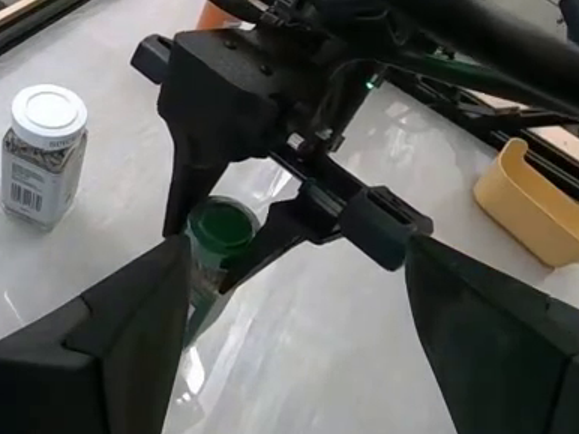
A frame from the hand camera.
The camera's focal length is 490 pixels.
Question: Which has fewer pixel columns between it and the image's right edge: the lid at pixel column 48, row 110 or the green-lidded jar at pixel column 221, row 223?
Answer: the green-lidded jar

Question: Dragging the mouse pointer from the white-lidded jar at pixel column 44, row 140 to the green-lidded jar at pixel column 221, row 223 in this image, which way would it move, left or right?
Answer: right

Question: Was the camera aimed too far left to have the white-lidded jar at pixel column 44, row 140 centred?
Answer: no

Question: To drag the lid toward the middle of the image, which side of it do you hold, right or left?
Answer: right

